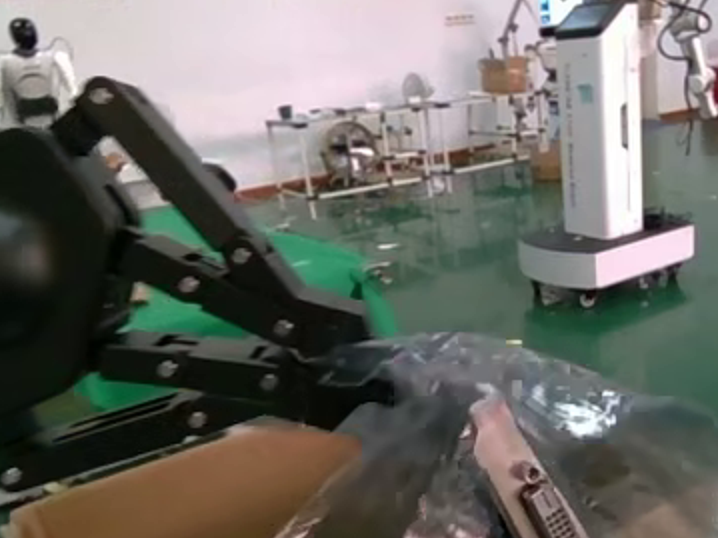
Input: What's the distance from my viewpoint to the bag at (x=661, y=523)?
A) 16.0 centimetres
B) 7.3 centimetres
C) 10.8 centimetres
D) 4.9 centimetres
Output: A)
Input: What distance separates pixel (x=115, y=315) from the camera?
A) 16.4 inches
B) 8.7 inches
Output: B)
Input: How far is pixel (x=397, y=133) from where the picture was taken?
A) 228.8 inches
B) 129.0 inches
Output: A)
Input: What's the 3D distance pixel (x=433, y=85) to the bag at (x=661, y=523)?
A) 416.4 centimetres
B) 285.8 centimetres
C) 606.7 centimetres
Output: C)
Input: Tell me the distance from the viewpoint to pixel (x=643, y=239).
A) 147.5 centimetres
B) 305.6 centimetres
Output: B)
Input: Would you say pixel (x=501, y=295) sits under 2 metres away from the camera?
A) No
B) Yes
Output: A)
